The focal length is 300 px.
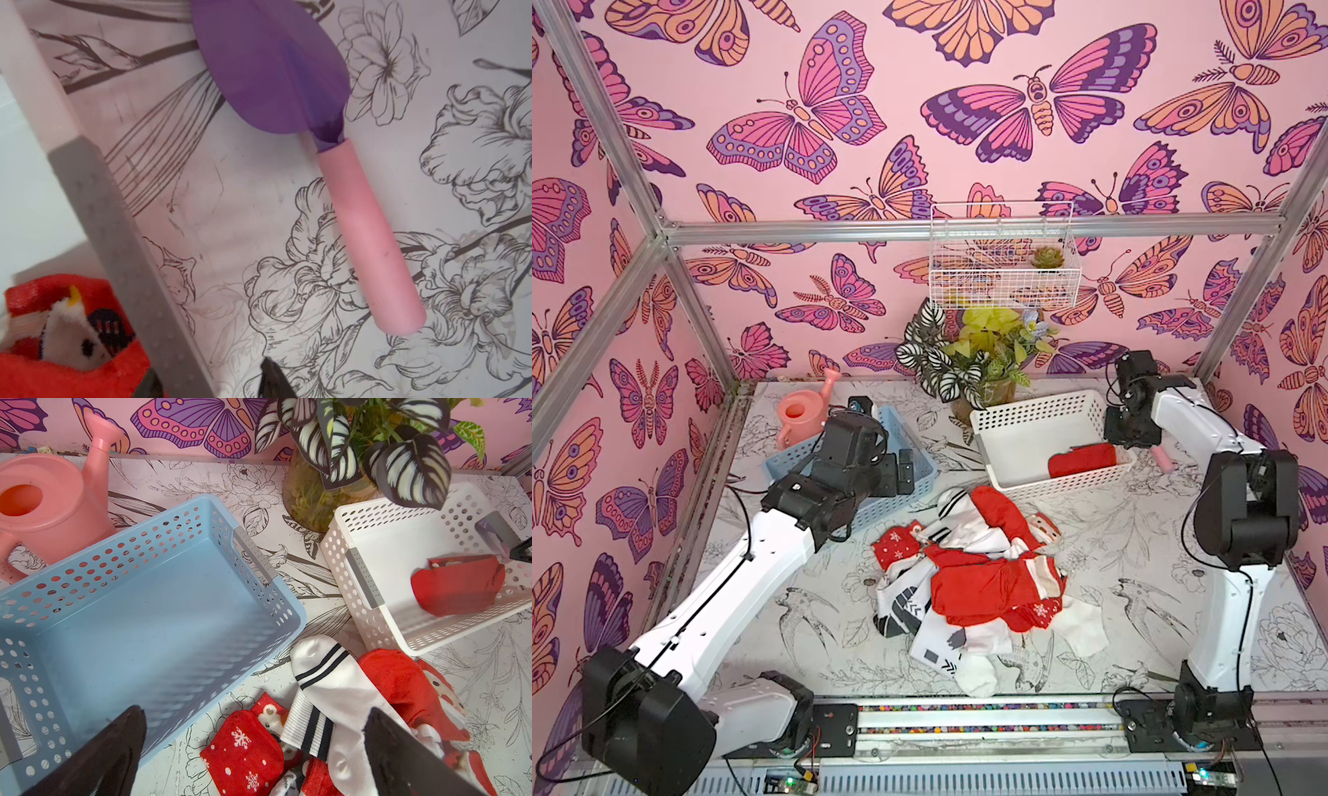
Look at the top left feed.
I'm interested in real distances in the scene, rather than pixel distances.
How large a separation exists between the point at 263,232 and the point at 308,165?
0.044 metres

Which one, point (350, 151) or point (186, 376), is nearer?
point (186, 376)

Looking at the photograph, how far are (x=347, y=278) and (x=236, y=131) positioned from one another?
103 millimetres

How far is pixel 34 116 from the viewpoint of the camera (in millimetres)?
67

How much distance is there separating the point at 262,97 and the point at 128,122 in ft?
0.231

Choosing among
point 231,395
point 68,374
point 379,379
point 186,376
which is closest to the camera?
point 186,376

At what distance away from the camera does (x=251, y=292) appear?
168 millimetres

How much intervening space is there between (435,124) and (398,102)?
2.6 centimetres

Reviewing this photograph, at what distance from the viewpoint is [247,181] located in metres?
0.166

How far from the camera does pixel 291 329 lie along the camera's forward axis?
0.175 meters

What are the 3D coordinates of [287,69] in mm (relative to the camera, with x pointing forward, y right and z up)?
(142, 8, 55)

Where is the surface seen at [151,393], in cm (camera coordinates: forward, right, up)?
(7.3, -3.1, -4.9)

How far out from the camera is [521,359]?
8.54 inches

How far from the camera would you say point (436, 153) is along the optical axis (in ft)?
0.646

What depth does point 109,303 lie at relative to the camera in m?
0.137

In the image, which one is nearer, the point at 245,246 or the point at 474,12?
the point at 245,246

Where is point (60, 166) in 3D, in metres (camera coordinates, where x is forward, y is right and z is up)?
(0.070, -0.055, 0.008)

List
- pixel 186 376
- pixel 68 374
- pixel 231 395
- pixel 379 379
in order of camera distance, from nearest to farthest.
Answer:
pixel 186 376
pixel 68 374
pixel 231 395
pixel 379 379

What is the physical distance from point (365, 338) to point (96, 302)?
6.13 inches

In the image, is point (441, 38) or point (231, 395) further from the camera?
point (441, 38)

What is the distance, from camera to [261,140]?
16.7 centimetres

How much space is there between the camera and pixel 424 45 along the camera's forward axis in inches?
7.60
